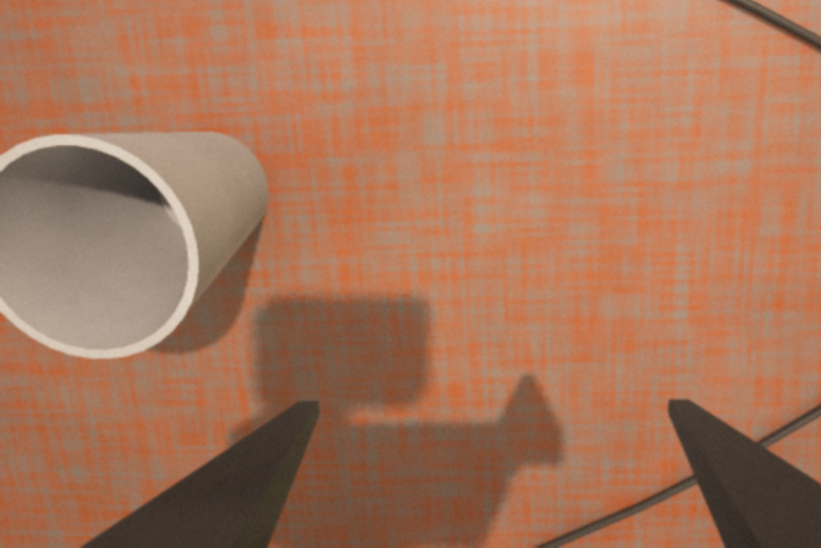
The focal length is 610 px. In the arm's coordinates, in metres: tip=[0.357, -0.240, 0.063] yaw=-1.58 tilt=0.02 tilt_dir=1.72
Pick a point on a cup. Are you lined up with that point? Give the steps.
Cup: pixel (120, 233)
Going straight down, the gripper lands at: (496, 241)
Error right in the picture ≈ -0.148 m
Error up in the picture ≈ 0.015 m
Picture right, in the arm's axes = (cos(yaw), sin(yaw)) = (cos(-1.58), sin(-1.58)) = (-0.009, -1.000)
Picture up, in the arm's axes = (-sin(yaw), cos(yaw)) = (1.000, -0.009)
Move = error right × picture right + error up × picture up = -0.148 × (-0.009, -1.000) + 0.015 × (1.000, -0.009) = (0.016, 0.148) m
Goal = tip + move = (0.357, -0.240) + (0.016, 0.148) = (0.373, -0.092) m
Length of the move = √(0.016² + 0.148²) = 0.149 m
Lined up (within 0.02 m)? 0.149 ≥ 0.02, so no
